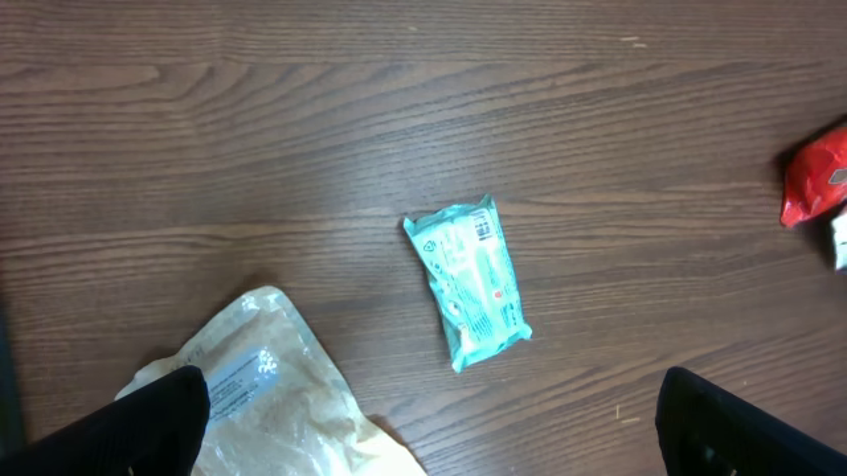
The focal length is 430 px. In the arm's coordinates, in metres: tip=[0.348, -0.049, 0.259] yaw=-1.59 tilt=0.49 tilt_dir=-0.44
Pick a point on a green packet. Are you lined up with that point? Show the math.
Green packet: at (457, 236)
Going straight down, the gripper lands at: (356, 276)
Gap right in the image ≈ 0.078 m
Gap up in the image ≈ 0.034 m
Image right, in the arm's axes = (cos(yaw), sin(yaw)) = (cos(-1.59), sin(-1.59)) = (-0.019, -1.000)
Image up, in the arm's axes = (-sin(yaw), cos(yaw)) = (1.000, -0.019)
Move = gap right × image right + gap up × image up = 0.078 × (-0.019, -1.000) + 0.034 × (1.000, -0.019) = (0.033, -0.079) m
Goal = tip + move = (0.348, -0.049) + (0.033, -0.079) = (0.381, -0.128) m
Length of the move = √(0.033² + (-0.079)²) = 0.086 m
Lined up (within 0.02 m)? 0.086 ≥ 0.02, so no
